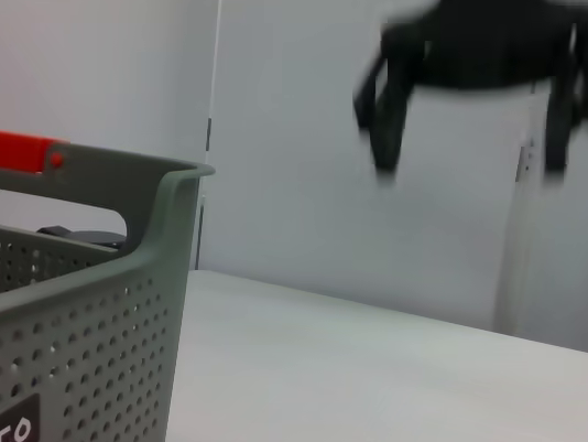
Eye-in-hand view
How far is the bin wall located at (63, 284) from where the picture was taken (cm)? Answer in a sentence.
It's 24.6cm away.
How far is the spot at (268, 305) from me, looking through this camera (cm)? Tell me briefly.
Roughly 77.8cm from the viewpoint.
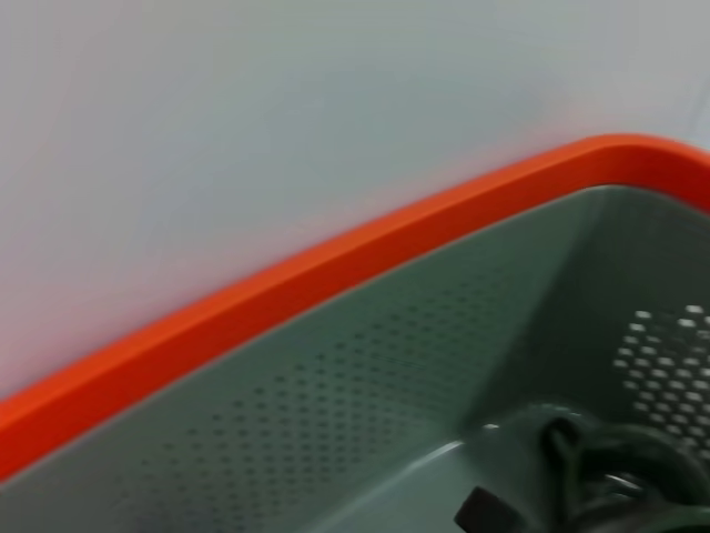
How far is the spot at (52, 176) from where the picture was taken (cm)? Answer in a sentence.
It's 19.3cm away.
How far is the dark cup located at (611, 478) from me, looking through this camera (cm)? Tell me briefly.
Roughly 38.1cm from the viewpoint.
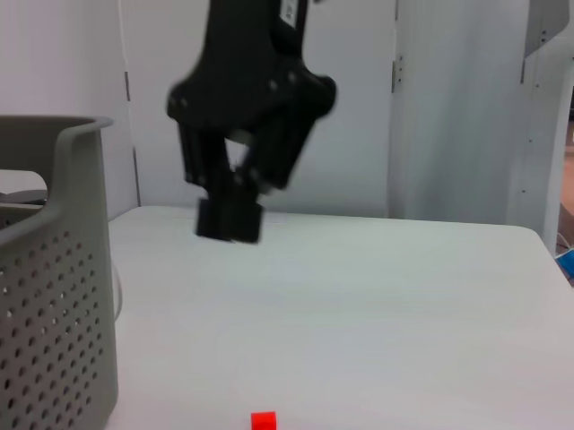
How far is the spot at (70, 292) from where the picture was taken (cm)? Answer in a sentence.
It's 29.4cm away.
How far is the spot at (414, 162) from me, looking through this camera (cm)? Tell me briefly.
Roughly 79.4cm from the viewpoint.
